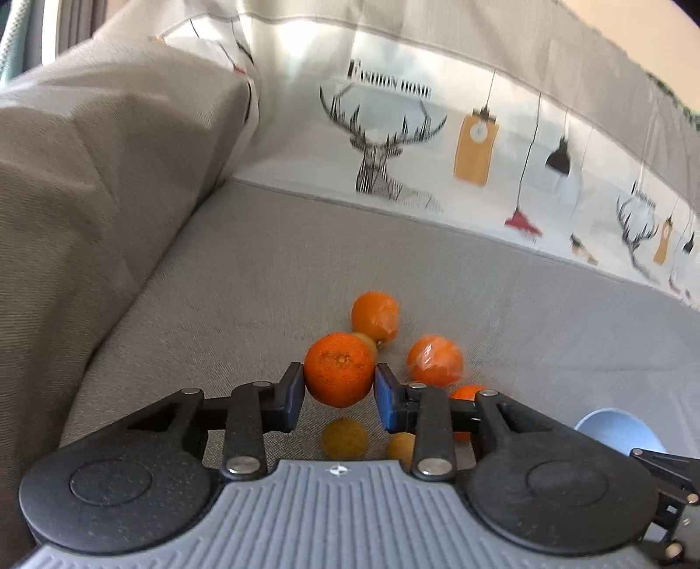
Q: depth from camera for the grey cushion located at (88, 197)
Give it in centimetres.
A: 11.9
Q: I'd like the distance from the camera to the bright orange mandarin located at (339, 370). Give it in centimetres.
A: 13.9
Q: Taking depth into account, what's the distance between the grey cushion located at (88, 197) and the spot at pixel (282, 419) (centimetres)?
A: 13.8
Q: What depth does the camera see the spot at pixel (282, 419) at (centimetres)?
A: 9.8
